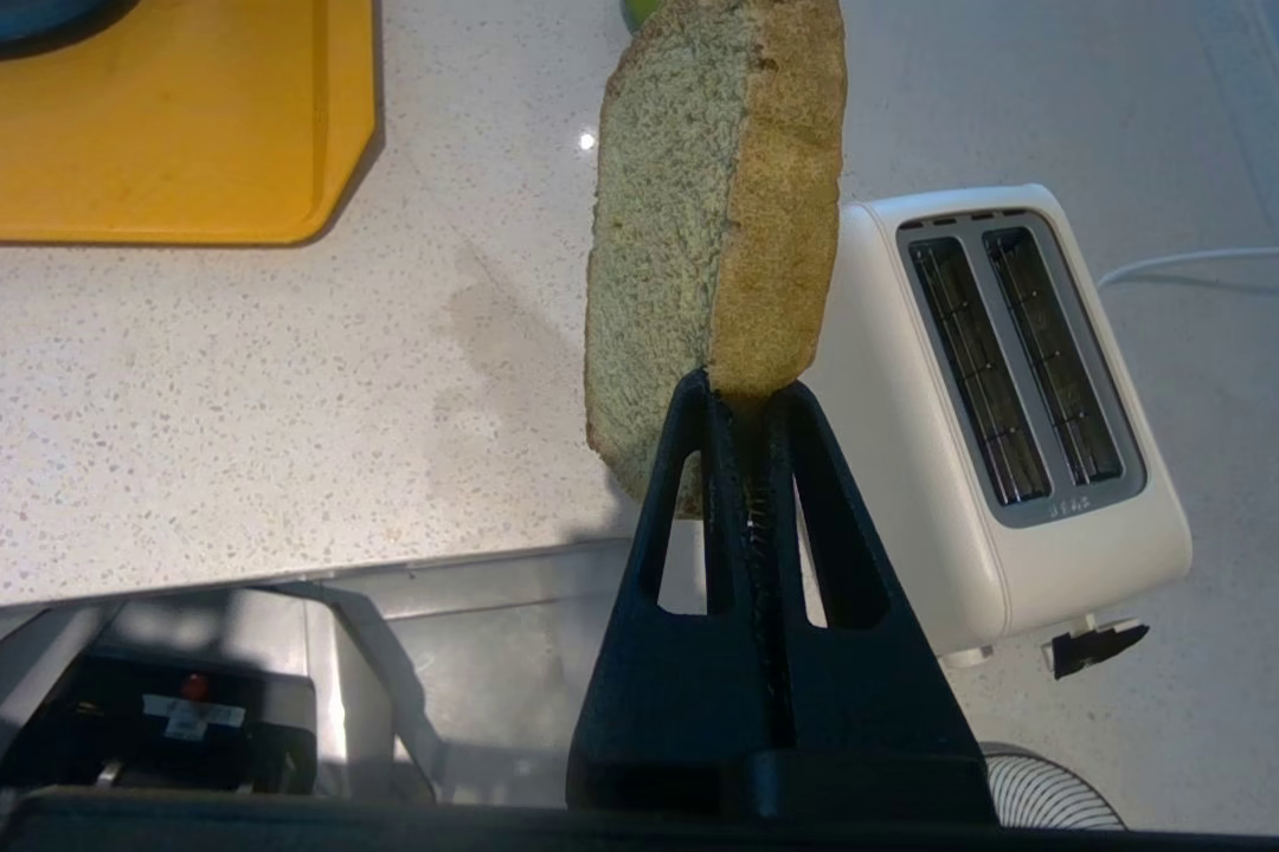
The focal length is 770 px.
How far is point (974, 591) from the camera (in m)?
0.322
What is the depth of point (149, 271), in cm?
42.7
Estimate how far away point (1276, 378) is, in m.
0.611
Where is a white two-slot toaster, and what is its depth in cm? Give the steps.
Location: (1007, 389)
Opposite edges: (896, 199), (1064, 621)
Size in pixels = √((1064 − 896)² + (621 − 199)²) = 454 px
Real size ≈ 20.2 cm
Distance from the camera = focal length × real size ÷ size in pixels = 770 × 20.2 ÷ 454 = 34.3 cm
